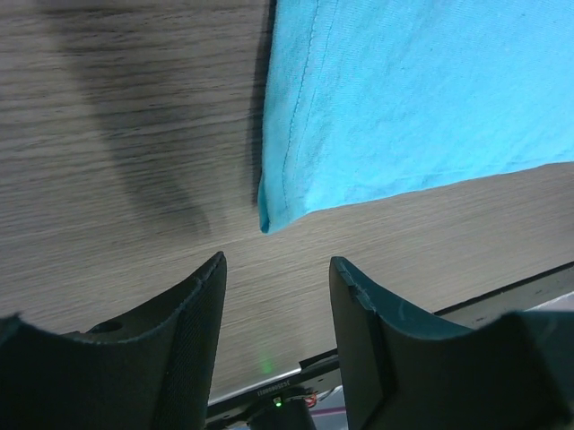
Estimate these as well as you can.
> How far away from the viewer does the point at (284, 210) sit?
It's about 15.5 cm away.
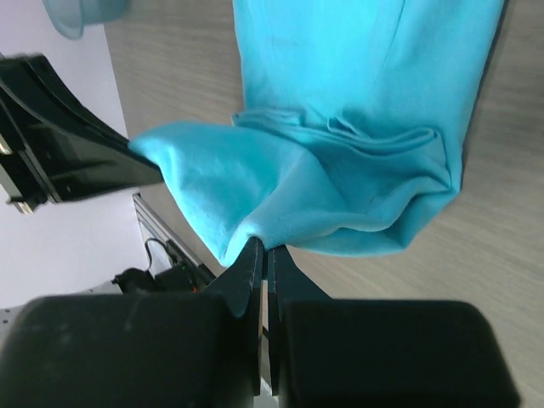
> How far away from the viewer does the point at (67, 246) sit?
It's about 79.7 cm away.
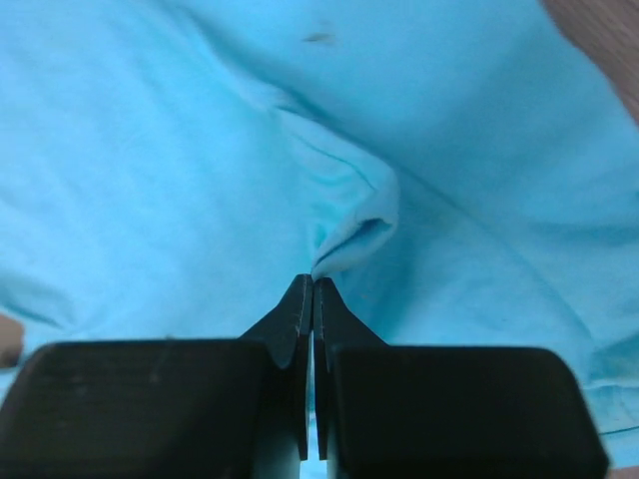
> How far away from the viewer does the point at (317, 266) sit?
It's about 15.6 cm away.
